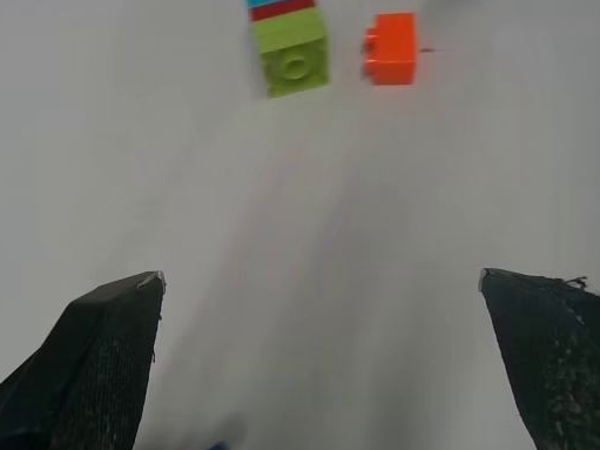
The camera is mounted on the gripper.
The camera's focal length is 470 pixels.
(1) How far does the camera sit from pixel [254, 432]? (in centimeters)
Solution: Looks like 16.7 centimeters.
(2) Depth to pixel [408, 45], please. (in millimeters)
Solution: Close to 223 millimeters.
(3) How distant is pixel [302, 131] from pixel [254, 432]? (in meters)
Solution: approx 0.134 meters
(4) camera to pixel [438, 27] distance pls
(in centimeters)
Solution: The depth is 23.9 centimeters.
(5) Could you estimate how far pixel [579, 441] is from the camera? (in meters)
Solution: Looks like 0.070 meters.
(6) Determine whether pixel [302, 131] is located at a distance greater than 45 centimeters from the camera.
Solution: nope
